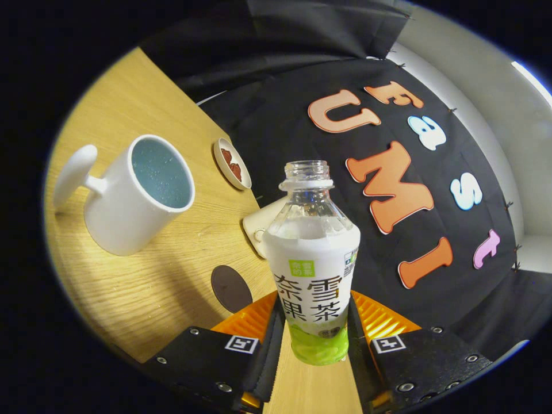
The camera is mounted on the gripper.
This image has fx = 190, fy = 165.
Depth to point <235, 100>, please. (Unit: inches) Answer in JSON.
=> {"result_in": 28.4}
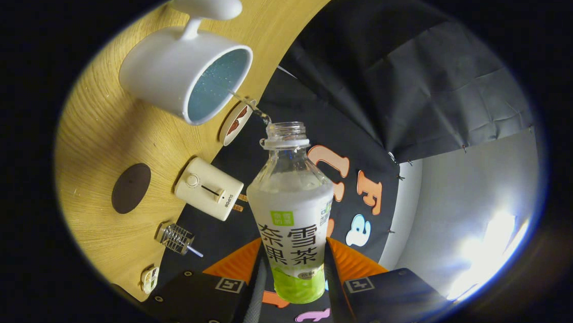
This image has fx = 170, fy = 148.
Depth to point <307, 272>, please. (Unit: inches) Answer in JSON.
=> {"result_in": 3.9}
